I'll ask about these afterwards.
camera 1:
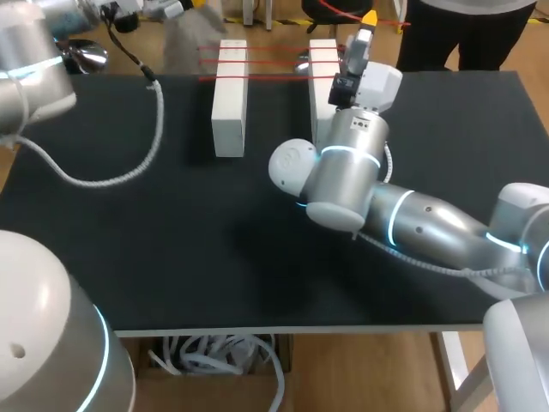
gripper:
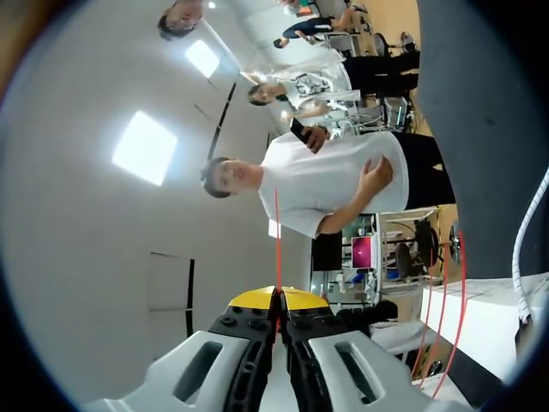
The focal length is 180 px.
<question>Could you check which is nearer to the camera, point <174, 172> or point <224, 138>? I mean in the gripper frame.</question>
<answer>Point <174, 172></answer>
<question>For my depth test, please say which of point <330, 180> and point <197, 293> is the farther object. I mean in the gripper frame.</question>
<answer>Point <197, 293></answer>
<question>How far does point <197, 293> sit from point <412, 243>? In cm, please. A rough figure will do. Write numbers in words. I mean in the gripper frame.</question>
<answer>Two hundred ninety-eight centimetres</answer>
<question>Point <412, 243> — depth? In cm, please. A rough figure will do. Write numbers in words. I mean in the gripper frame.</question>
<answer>Two hundred eleven centimetres</answer>
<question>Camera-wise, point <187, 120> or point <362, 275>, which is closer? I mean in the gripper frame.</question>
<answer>Point <187, 120></answer>
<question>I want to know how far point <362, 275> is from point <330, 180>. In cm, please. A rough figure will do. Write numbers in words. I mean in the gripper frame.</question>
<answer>Three hundred ten centimetres</answer>
